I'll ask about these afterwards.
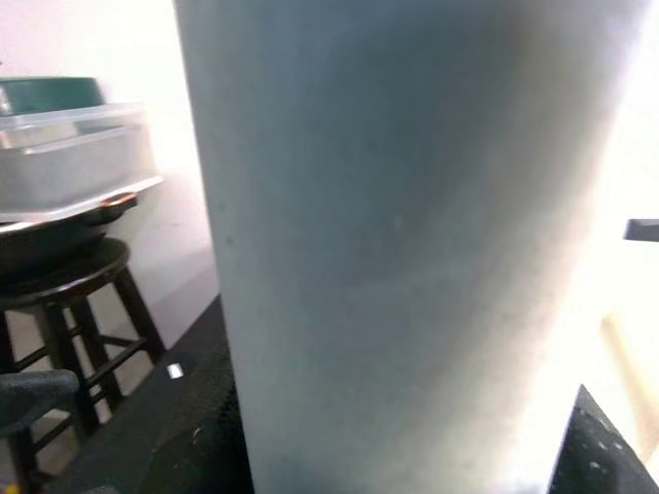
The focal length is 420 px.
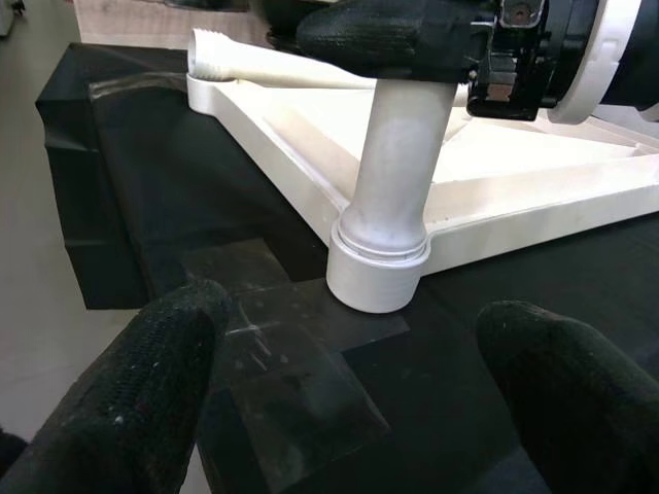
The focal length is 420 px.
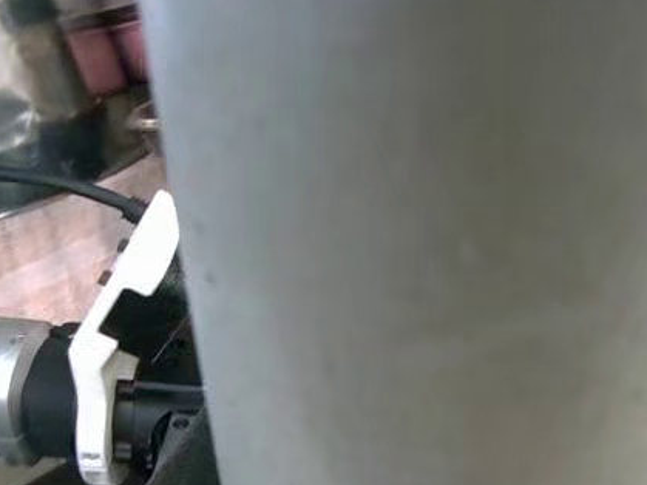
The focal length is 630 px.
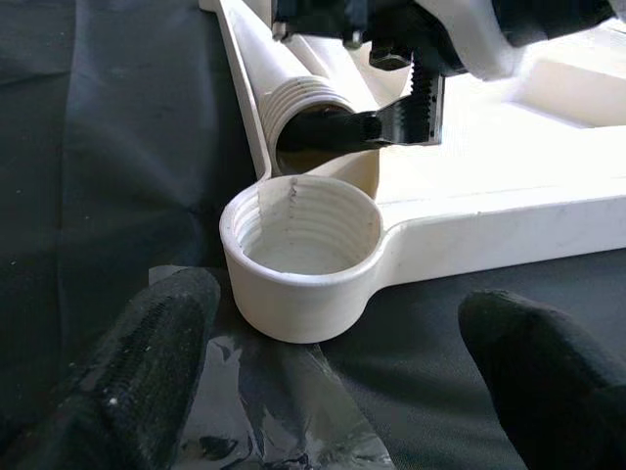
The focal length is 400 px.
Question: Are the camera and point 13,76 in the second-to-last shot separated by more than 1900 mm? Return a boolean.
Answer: false

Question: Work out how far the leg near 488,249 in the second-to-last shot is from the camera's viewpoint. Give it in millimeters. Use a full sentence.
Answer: Measured from the camera, the leg near 488,249 in the second-to-last shot is 48 mm away.

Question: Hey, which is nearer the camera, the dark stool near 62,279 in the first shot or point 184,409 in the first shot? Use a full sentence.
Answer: Comparing the dark stool near 62,279 in the first shot with point 184,409 in the first shot, the nearer to the camera is point 184,409 in the first shot.

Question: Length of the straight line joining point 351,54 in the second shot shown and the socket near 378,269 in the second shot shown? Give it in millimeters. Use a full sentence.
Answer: distance from point 351,54 in the second shot shown to the socket near 378,269 in the second shot shown is roughly 100 mm

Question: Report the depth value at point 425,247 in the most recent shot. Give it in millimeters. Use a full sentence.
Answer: The image puts point 425,247 in the most recent shot at a depth of 186 mm.

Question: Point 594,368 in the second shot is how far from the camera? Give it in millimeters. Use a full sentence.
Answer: The distance between the lens and point 594,368 in the second shot is 69 mm.

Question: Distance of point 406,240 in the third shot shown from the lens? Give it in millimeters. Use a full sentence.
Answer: Relative to the camera, point 406,240 in the third shot shown sits at a depth of 49 mm.

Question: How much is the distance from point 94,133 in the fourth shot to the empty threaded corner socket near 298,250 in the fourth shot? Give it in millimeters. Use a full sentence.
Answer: Taking depth into account, point 94,133 in the fourth shot and the empty threaded corner socket near 298,250 in the fourth shot are 180 mm apart.

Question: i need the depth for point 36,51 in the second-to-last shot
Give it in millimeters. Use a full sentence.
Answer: Seen from the camera, point 36,51 in the second-to-last shot lies at a depth of 875 mm.

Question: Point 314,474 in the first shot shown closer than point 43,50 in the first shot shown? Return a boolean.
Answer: true

